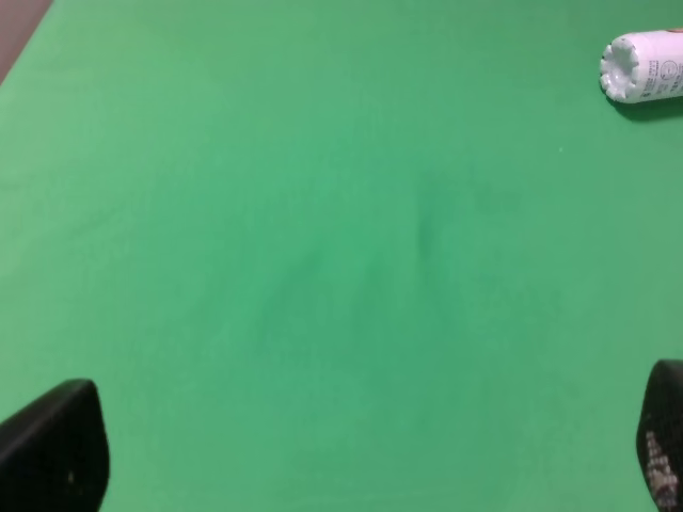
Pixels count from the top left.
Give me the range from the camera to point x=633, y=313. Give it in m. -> The depth is 0.393 m.
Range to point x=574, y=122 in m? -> 0.470 m, roughly.
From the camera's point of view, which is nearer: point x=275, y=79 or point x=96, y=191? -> The nearer one is point x=96, y=191.
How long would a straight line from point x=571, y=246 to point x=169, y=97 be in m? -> They're about 0.280 m apart.
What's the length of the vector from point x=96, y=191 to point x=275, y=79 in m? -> Best guess: 0.147 m.
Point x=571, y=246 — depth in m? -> Roughly 0.412 m.
